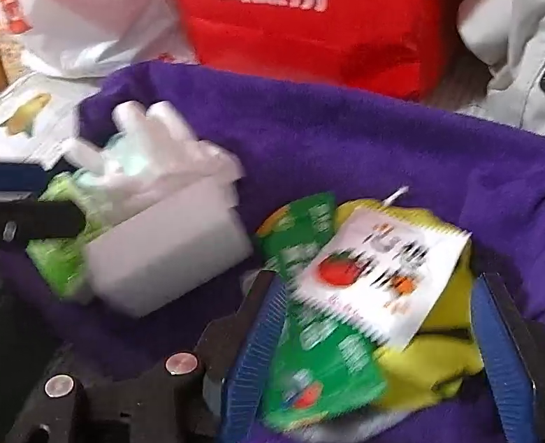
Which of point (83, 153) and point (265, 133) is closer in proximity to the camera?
point (83, 153)

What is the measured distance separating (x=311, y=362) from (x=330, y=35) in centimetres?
21.1

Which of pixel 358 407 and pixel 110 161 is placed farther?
pixel 110 161

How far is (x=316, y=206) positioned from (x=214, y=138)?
0.12 m

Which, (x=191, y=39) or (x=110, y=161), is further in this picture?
(x=191, y=39)

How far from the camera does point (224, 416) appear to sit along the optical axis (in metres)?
0.08

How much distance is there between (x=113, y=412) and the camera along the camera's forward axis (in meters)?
0.08

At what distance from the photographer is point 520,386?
0.07 m

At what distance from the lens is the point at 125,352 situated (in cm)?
20.4

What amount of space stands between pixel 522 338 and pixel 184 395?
70mm

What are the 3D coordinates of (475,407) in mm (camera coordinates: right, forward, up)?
(87, 170, -89)

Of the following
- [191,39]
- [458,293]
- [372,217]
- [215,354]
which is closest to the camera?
[215,354]

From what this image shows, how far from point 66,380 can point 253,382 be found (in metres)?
0.04

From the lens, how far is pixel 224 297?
0.24 meters

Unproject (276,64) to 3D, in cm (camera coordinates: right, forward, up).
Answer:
(0.0, 32.5, 12.3)

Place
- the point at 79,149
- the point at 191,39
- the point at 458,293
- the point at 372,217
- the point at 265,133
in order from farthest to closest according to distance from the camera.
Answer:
1. the point at 191,39
2. the point at 265,133
3. the point at 79,149
4. the point at 372,217
5. the point at 458,293

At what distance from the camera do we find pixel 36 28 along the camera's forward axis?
33.8cm

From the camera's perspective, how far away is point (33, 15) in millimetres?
321

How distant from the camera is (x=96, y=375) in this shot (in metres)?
0.23

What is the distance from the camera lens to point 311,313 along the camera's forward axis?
197mm

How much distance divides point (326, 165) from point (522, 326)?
0.680 ft

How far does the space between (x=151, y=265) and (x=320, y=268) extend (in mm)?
82

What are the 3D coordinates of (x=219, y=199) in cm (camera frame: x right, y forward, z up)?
(-2.6, 21.3, 1.0)
